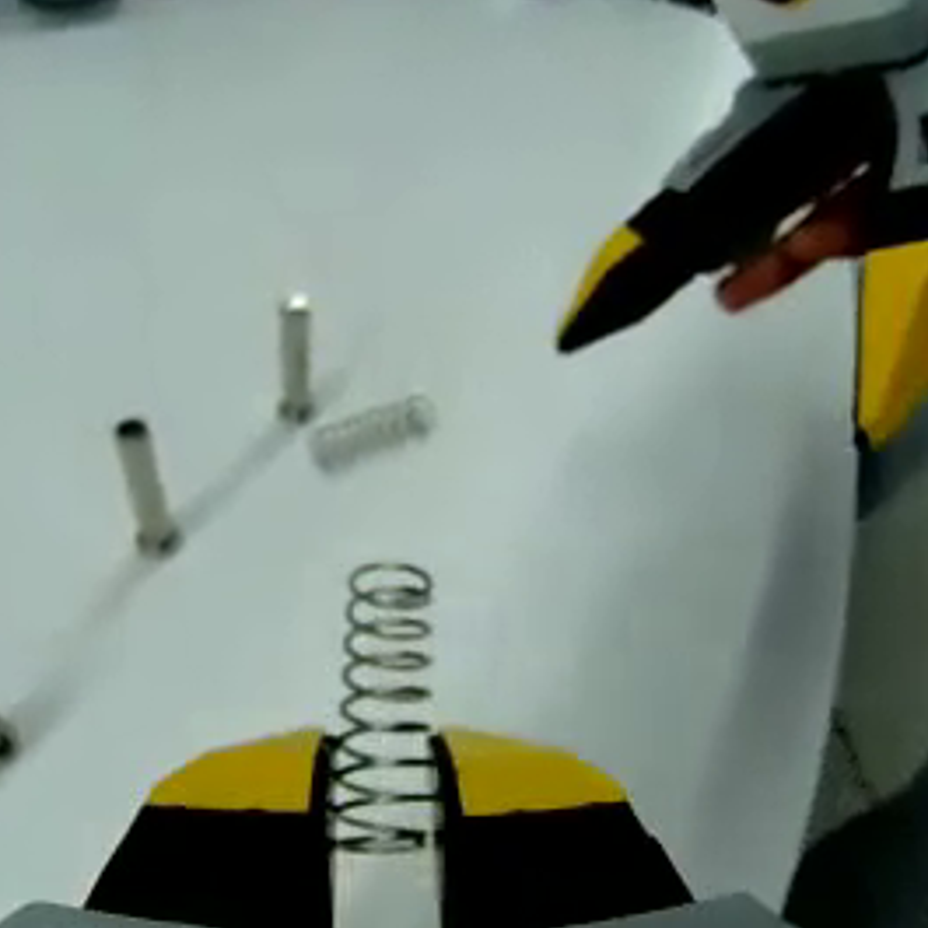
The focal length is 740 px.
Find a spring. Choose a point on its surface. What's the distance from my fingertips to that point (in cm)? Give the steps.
Where the fingertips would meet: at (386, 732), depth ~ 11.6 cm
Spring: at (397, 421), depth ~ 30.8 cm
Forward = object depth - fingertip depth = 30.8 - 11.6 = 19.2 cm
Right of the fingertips ~ 1.0 cm
Down from the fingertips ~ -4.3 cm
Distance = sqrt(forward**2 + right**2 + down**2) = sqrt(19.2**2 + 1.0**2 + (-4.3)**2) = 19.7 cm
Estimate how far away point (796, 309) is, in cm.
41.2
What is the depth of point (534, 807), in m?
0.08
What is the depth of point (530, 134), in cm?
60.7
